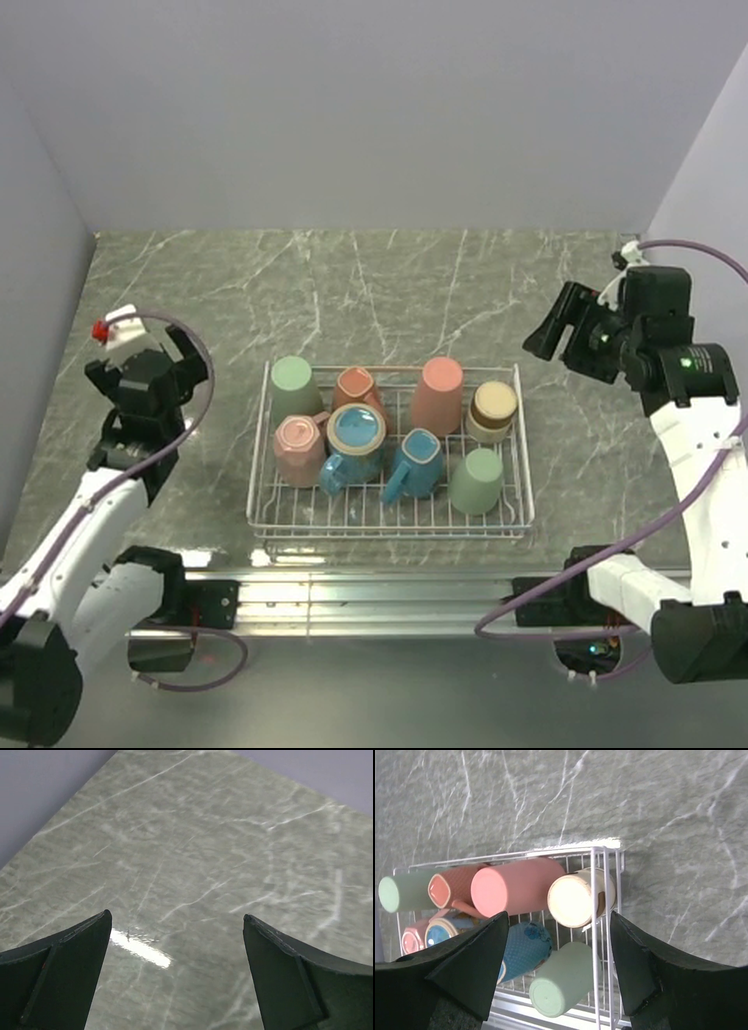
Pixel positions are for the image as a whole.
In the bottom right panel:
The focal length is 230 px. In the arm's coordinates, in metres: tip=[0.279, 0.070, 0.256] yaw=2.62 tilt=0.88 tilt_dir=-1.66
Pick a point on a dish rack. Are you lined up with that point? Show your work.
Dish rack: at (605, 884)
Where the gripper would land if it went straight down: (635, 886)
Gap right in the picture ~ -0.012 m
Gap up in the picture ~ 0.011 m
Picture right, in the arm's axes = (cos(yaw), sin(yaw)) = (cos(2.62), sin(2.62)) = (-0.867, 0.498)
Picture up, in the arm's axes = (-sin(yaw), cos(yaw)) = (-0.498, -0.867)
Move = gap right * picture right + gap up * picture up = -0.012 * (-0.867, 0.498) + 0.011 * (-0.498, -0.867) = (0.005, -0.016) m
Target = tip + move = (0.279, 0.070) + (0.005, -0.016) = (0.284, 0.054) m
Length of the move = sqrt(0.005**2 + (-0.016)**2) = 0.017 m
Lined up (within 0.02 m)? 0.017 < 0.02, so yes
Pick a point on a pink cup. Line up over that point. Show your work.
Pink cup: at (518, 887)
Where the gripper would land if it went straight down: (635, 886)
Gap right in the picture ~ -0.103 m
Gap up in the picture ~ 0.008 m
Picture right, in the arm's axes = (cos(yaw), sin(yaw)) = (cos(2.62), sin(2.62)) = (-0.867, 0.498)
Picture up, in the arm's axes = (-sin(yaw), cos(yaw)) = (-0.498, -0.867)
Move = gap right * picture right + gap up * picture up = -0.103 * (-0.867, 0.498) + 0.008 * (-0.498, -0.867) = (0.085, -0.058) m
Target = tip + move = (0.279, 0.070) + (0.085, -0.058) = (0.364, 0.012) m
Length of the move = sqrt(0.085**2 + (-0.058)**2) = 0.103 m
Lined up already (within 0.02 m)? 0.103 >= 0.02, so no
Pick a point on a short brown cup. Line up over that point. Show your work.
Short brown cup: at (579, 896)
Where the gripper would land if it went straight down: (635, 886)
Gap right in the picture ~ -0.037 m
Gap up in the picture ~ -0.002 m
Picture right, in the arm's axes = (cos(yaw), sin(yaw)) = (cos(2.62), sin(2.62)) = (-0.867, 0.498)
Picture up, in the arm's axes = (-sin(yaw), cos(yaw)) = (-0.498, -0.867)
Move = gap right * picture right + gap up * picture up = -0.037 * (-0.867, 0.498) + (-0.002) * (-0.498, -0.867) = (0.033, -0.017) m
Target = tip + move = (0.279, 0.070) + (0.033, -0.017) = (0.312, 0.053) m
Length of the move = sqrt(0.033**2 + (-0.017)**2) = 0.037 m
Lined up already (within 0.02 m)? 0.037 >= 0.02, so no
